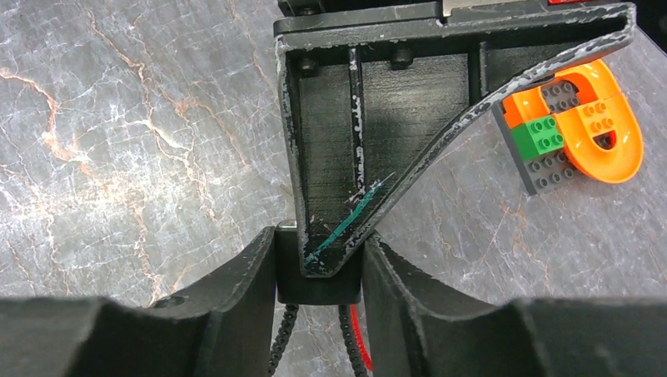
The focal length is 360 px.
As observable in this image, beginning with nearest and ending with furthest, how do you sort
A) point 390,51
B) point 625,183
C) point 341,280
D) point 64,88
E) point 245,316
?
1. point 245,316
2. point 390,51
3. point 341,280
4. point 64,88
5. point 625,183

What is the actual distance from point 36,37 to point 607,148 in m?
0.498

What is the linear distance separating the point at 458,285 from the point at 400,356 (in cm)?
25.1

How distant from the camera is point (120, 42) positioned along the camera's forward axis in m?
0.276

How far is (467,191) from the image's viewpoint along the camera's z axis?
0.322 meters

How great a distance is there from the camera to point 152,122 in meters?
0.267

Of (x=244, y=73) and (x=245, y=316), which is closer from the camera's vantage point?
(x=245, y=316)

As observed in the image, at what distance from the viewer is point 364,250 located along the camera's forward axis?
12.6 centimetres

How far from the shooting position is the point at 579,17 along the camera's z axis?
99 mm

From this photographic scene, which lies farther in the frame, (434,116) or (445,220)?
(445,220)

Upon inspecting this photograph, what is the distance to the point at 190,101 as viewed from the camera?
0.278 meters

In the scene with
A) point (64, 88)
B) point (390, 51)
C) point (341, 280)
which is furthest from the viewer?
point (64, 88)

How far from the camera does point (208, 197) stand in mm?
264

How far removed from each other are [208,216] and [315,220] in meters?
0.157

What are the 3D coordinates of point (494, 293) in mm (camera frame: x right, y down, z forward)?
(135, 88, 305)

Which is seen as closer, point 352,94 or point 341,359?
point 352,94

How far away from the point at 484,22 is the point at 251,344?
105 mm

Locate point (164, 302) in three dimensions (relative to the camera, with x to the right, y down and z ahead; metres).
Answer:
(-0.035, 0.023, 0.072)

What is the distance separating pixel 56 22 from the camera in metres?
0.267

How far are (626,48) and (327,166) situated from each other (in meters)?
0.476

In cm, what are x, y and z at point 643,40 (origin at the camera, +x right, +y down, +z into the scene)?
(36.5, -17.5, 43.4)

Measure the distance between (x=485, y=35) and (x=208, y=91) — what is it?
232mm

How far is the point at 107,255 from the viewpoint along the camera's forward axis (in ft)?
0.781
